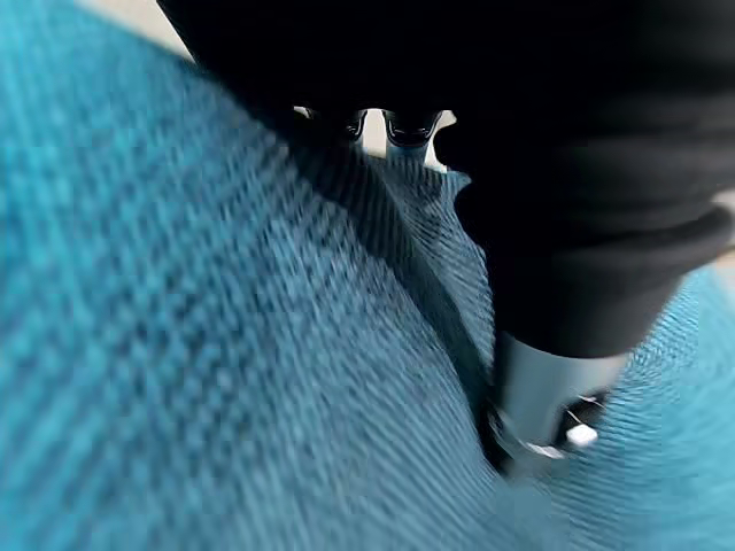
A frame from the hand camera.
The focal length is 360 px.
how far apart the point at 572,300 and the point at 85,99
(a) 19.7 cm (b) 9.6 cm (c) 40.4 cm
b
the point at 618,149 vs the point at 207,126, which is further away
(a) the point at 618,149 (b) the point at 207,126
b
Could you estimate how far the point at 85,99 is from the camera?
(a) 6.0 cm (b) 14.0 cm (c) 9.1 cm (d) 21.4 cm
a
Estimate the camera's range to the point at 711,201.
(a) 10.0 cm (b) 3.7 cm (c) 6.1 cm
c
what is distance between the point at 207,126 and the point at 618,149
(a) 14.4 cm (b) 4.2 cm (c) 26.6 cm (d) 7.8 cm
d
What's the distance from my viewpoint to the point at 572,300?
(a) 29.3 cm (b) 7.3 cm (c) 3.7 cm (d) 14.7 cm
b
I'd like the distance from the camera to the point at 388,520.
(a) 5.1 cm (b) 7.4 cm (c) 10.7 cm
b
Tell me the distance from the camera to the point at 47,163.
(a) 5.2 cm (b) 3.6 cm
a
